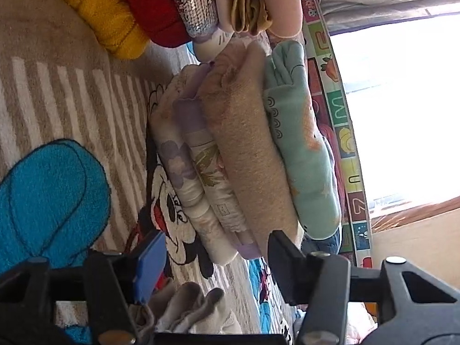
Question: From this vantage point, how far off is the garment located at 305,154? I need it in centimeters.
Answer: 33.0 cm

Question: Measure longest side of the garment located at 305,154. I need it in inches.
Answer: 9.1 in

